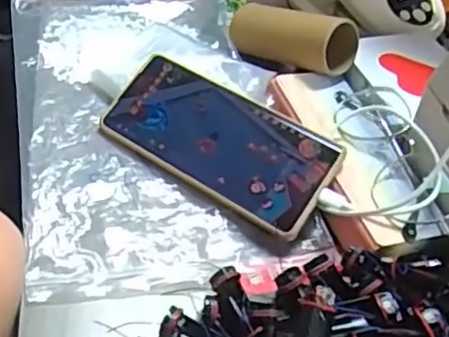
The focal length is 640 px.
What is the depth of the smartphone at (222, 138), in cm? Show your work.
Edge pixels: (124, 88), (319, 199)
Real span across the view ≈ 15.7 cm
Span in pixels = √((319 − 124)² + (199 − 88)²) = 224 px
Depth = focal length × real span ÷ span in pixels = 640 × 15.7 ÷ 224 = 44.9 cm
